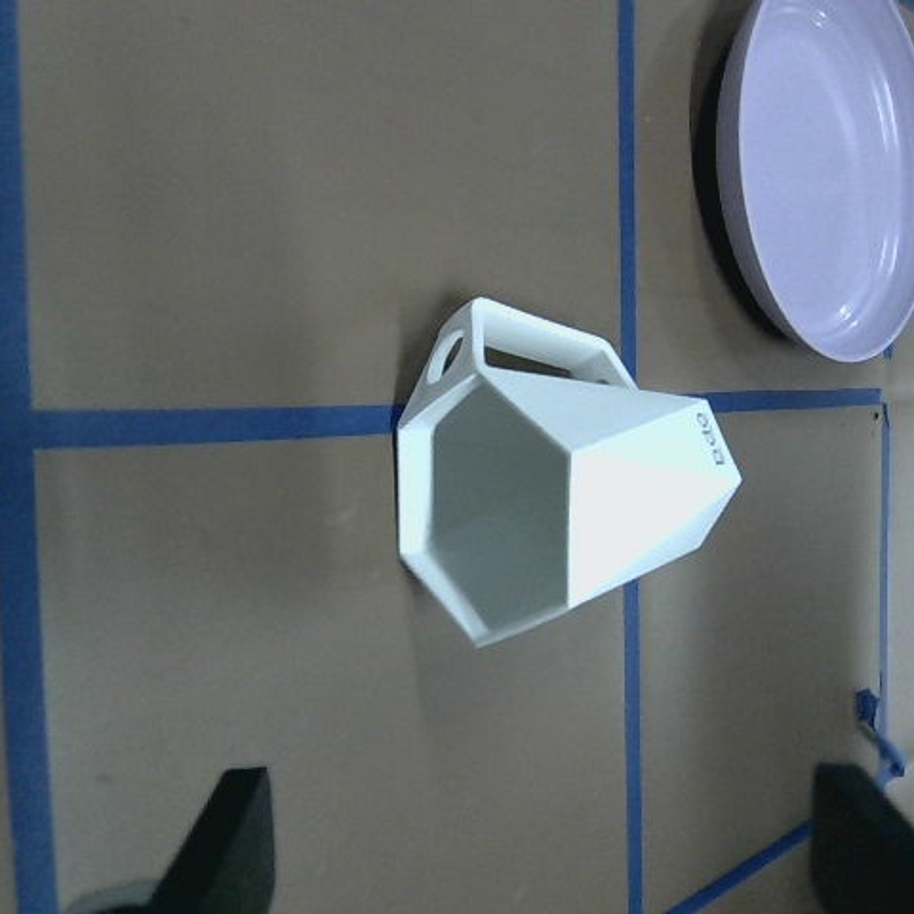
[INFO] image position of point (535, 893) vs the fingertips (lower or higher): lower
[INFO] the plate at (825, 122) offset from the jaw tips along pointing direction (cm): 33
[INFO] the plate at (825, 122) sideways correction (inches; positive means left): -7
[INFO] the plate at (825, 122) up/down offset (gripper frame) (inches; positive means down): -8
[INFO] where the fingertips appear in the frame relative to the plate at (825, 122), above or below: below
